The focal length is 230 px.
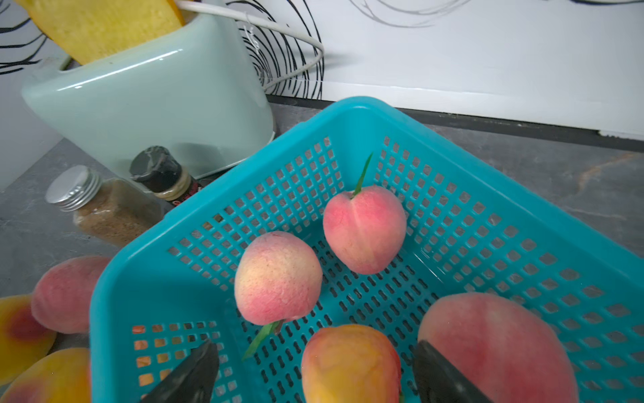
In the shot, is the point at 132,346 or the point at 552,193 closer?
the point at 132,346

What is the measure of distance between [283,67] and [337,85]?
106 millimetres

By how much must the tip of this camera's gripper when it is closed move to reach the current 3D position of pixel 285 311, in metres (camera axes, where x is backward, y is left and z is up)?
(-0.076, 0.023, -0.028)

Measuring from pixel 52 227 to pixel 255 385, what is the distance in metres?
0.42

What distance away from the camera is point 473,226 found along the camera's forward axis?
0.16 meters

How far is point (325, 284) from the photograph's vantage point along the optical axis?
23.0cm

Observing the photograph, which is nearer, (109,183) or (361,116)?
(361,116)

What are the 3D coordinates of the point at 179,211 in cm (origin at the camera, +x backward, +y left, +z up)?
(-18.1, 11.0, -0.8)

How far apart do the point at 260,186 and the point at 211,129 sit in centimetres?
9.7

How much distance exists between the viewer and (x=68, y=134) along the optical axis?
0.25 m

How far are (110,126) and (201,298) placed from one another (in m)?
0.20

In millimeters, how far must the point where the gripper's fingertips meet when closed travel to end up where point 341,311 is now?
130

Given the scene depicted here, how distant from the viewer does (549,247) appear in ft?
0.41

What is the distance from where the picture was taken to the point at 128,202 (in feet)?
0.80

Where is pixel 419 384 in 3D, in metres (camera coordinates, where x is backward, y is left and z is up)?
(-0.088, -0.041, -0.067)

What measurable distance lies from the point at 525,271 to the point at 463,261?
0.134ft

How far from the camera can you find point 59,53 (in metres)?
0.25

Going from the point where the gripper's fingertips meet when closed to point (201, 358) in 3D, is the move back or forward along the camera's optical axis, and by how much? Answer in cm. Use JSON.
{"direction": "back", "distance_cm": 1.8}

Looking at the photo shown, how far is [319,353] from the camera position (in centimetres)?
14.9

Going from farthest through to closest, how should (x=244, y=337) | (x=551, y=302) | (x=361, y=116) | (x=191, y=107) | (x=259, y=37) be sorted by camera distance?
(x=259, y=37) > (x=191, y=107) > (x=244, y=337) > (x=361, y=116) > (x=551, y=302)

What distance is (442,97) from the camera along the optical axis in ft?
1.09

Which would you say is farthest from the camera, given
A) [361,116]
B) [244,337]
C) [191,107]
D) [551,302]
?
[191,107]

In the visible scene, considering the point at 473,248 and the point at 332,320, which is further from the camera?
the point at 332,320

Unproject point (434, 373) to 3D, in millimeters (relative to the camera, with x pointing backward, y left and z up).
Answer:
(-77, -41, -55)

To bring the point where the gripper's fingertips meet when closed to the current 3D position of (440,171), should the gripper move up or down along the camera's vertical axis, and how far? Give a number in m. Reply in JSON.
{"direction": "up", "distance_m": 0.070}

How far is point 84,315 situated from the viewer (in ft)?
0.71

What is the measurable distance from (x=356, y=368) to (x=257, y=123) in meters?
0.27
